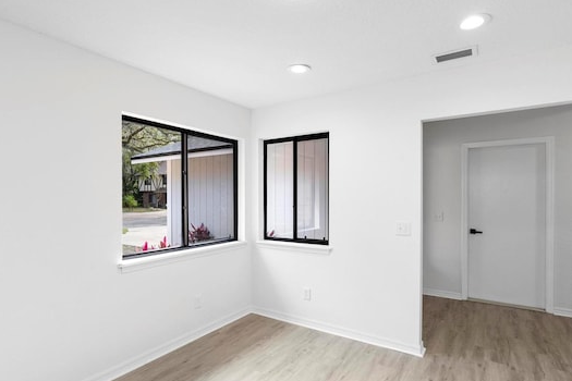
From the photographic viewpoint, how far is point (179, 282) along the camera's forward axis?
3.11 metres

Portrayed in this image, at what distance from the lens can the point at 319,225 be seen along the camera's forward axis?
398cm

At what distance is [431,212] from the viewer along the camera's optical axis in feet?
15.7

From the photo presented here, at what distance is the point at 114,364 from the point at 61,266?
3.01 ft

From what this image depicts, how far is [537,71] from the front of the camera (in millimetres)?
2596

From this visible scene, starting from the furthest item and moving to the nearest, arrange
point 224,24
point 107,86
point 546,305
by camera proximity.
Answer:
point 546,305, point 107,86, point 224,24

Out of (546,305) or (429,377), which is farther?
(546,305)

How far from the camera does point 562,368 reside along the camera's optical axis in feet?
8.99

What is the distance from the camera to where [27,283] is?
6.76 feet

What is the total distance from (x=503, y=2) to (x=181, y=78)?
2410 mm

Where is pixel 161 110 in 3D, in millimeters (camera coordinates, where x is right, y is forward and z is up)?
(-1108, 2970, 708)

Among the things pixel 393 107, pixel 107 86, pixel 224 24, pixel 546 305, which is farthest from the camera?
pixel 546 305

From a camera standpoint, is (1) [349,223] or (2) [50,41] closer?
(2) [50,41]

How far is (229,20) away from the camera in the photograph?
80.7 inches

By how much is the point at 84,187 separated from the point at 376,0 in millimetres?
2266

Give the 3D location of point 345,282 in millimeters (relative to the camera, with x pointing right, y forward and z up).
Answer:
(606, 3405, -941)

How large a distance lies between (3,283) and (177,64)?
6.36ft

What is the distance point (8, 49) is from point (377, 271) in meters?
3.28

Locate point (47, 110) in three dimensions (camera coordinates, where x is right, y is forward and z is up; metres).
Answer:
(-1.58, 2.19, 0.53)

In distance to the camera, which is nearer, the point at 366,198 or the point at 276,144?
the point at 366,198

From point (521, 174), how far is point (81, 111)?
4.78 metres

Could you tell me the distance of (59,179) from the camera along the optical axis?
224 centimetres

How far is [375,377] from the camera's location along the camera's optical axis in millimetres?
2601
